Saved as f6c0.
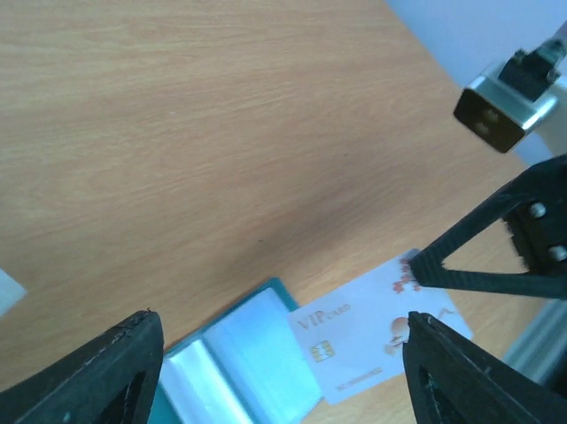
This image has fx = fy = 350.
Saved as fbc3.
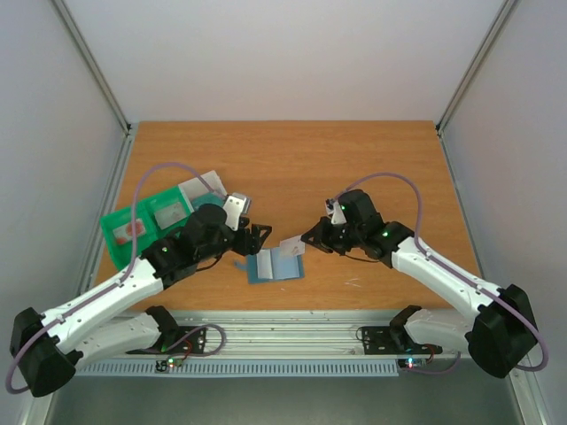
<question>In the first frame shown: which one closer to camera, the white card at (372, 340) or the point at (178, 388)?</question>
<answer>I'd say the white card at (372, 340).</answer>
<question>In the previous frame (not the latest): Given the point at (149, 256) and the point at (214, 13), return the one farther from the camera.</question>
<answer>The point at (214, 13) is deeper.</answer>
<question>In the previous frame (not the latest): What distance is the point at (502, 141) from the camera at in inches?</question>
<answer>I'd say 7.9 inches.</answer>
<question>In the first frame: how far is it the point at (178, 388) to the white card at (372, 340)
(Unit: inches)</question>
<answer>Close to 5.7 inches.</answer>
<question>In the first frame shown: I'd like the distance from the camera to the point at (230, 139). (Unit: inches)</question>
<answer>Close to 15.0 inches.</answer>
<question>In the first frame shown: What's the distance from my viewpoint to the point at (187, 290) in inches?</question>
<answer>I'd estimate 11.4 inches.</answer>
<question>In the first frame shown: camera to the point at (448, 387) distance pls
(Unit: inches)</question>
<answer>Close to 3.1 inches.</answer>
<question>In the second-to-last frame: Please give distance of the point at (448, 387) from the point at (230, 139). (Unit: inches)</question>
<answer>I get 13.3 inches.</answer>
